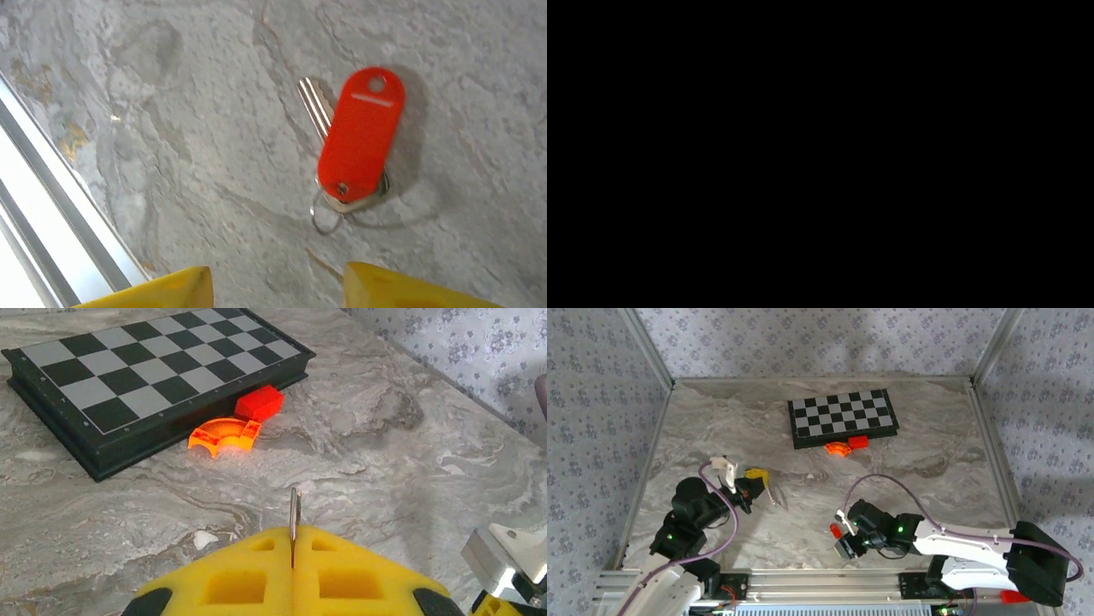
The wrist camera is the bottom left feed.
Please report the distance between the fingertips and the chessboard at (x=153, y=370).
15.7 inches

